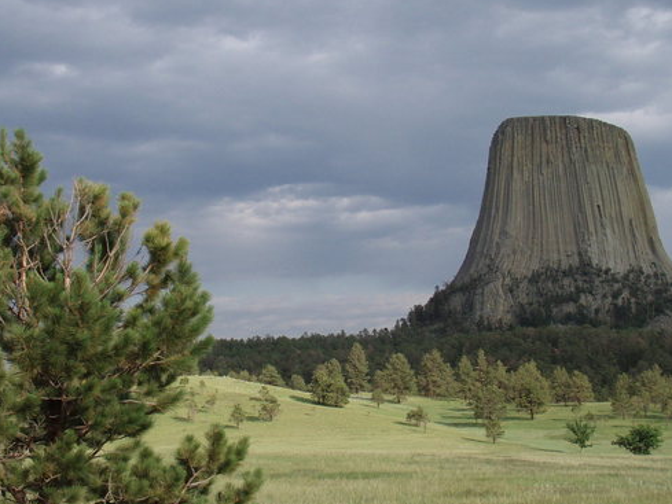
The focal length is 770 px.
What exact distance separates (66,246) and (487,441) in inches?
2614

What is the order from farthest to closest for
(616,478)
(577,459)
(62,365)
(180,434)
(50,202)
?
(180,434) > (577,459) > (616,478) > (50,202) > (62,365)

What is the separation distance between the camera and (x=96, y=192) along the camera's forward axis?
414 inches

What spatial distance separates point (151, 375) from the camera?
381 inches

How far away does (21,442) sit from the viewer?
30.2ft

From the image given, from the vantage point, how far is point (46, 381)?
8995 millimetres

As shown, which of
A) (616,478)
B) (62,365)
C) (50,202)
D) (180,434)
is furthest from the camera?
(180,434)

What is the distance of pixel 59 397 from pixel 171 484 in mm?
1672

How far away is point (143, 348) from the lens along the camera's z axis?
29.3ft

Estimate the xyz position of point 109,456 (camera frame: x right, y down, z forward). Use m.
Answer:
(-2.84, 2.57, 9.48)

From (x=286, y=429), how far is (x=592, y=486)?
167 feet

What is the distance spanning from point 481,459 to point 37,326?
37.0 m

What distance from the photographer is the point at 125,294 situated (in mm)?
10107

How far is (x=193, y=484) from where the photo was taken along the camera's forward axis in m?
9.41

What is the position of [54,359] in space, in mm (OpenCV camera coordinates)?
(-3116, 1190, 8419)

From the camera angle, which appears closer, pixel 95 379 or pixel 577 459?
pixel 95 379

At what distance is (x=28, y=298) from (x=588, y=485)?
73.6ft

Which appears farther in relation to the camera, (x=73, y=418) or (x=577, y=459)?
(x=577, y=459)

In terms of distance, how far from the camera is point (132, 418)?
9306 millimetres

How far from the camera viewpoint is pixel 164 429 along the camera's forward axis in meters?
72.7

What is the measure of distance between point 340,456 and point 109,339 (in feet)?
119

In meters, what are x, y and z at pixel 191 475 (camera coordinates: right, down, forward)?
(-1.80, 2.80, 9.44)

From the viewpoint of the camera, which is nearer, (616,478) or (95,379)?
(95,379)
